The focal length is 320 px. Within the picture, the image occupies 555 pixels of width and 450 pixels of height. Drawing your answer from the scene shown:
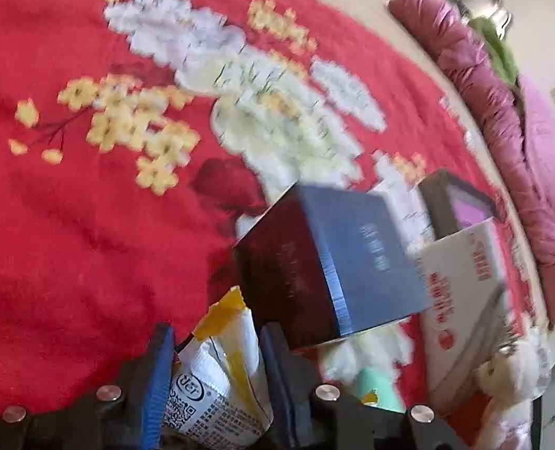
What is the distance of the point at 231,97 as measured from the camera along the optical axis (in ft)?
0.74

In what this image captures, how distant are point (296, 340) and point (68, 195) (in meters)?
0.13

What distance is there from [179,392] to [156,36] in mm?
282

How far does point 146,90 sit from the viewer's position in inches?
7.59

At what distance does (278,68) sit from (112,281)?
262mm

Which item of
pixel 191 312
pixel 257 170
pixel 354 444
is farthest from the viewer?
pixel 257 170

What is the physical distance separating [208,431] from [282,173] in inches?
6.76

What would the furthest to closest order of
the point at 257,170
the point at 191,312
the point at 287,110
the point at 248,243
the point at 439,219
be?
the point at 439,219, the point at 287,110, the point at 257,170, the point at 248,243, the point at 191,312

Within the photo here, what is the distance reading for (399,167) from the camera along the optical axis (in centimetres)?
33.3

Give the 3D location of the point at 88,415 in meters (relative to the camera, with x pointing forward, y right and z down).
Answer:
(0.056, -0.043, 0.045)

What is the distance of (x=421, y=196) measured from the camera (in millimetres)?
337

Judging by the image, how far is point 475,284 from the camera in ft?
0.69

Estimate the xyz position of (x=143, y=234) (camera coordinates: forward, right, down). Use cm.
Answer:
(15.0, -6.6, 0.4)

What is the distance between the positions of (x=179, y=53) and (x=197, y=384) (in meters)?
0.26

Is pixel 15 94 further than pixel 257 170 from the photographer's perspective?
No

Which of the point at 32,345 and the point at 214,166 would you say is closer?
the point at 32,345

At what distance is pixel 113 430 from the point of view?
0.06 metres

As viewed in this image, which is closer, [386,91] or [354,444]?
[354,444]

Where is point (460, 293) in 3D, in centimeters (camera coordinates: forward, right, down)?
(22.0, 14.6, 5.0)

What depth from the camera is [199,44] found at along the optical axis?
0.850ft

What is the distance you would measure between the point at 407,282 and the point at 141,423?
0.14 metres

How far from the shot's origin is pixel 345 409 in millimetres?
69

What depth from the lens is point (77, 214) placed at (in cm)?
13.2
